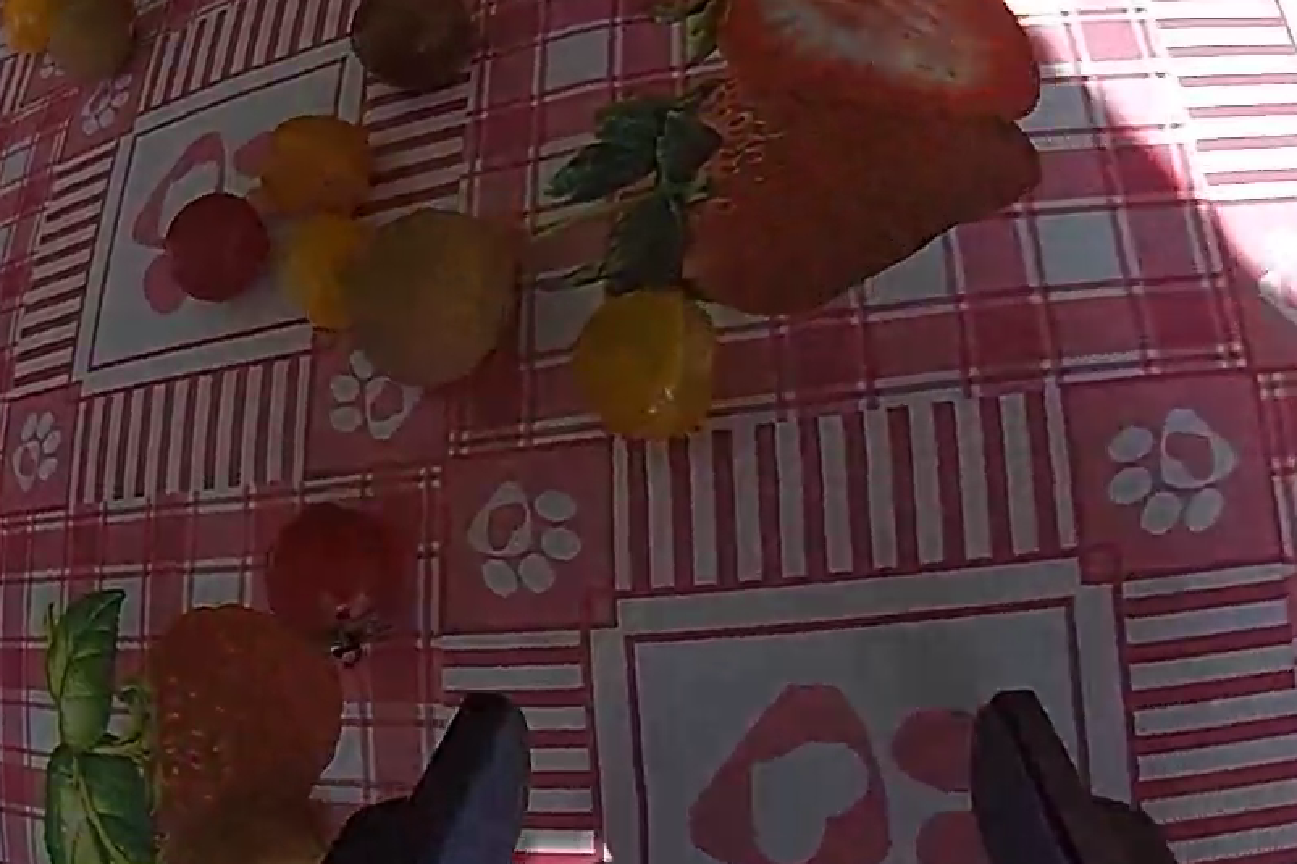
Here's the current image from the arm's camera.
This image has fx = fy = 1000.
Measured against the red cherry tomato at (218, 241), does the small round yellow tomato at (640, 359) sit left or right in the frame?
right

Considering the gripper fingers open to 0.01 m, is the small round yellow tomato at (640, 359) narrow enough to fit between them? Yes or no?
no

